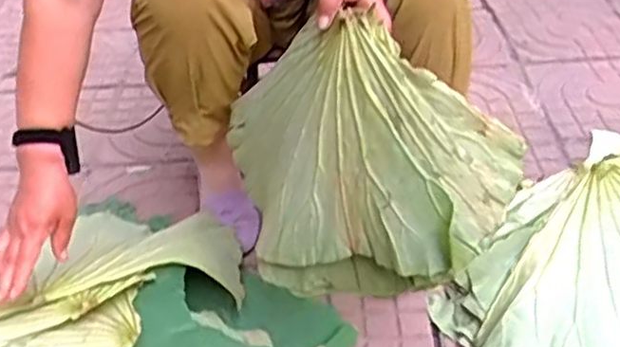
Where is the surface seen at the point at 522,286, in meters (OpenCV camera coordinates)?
(0.294, 0.157, 0.976)

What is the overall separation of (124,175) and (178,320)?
50.5 centimetres

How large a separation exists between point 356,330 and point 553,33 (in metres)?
1.205

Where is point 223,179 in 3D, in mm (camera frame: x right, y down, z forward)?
(-144, 10, 1163)

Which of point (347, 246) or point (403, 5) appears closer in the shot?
point (347, 246)

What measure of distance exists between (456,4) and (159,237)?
53.9 centimetres

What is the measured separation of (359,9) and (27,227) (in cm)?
49.0

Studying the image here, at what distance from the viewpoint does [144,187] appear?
1.353 m

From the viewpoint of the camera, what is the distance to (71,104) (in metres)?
0.924

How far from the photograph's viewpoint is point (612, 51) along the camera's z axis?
1778 millimetres

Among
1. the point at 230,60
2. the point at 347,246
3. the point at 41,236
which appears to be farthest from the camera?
the point at 230,60

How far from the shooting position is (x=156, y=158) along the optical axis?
142.7cm

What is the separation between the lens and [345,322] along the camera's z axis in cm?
102.7

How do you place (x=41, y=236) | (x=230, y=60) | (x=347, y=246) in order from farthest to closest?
(x=230, y=60), (x=41, y=236), (x=347, y=246)

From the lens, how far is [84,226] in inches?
44.05

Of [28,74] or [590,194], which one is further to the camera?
[590,194]

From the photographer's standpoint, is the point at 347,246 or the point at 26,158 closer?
the point at 347,246

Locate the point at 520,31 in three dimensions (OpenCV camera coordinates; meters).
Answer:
(0.566, -0.381, 1.890)

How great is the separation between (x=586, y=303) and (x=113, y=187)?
864 millimetres

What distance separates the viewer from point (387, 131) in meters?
0.725

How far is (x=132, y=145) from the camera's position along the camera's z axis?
4.760 ft

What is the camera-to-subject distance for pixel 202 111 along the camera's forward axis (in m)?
1.029

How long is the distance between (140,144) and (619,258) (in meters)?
0.923
